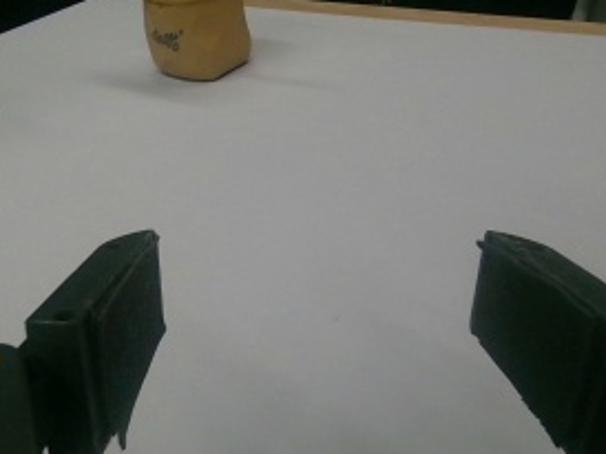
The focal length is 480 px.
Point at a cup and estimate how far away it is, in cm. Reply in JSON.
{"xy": [195, 29], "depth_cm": 35.0}
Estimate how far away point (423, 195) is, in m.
0.235
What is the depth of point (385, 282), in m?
0.196
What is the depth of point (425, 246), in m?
0.208
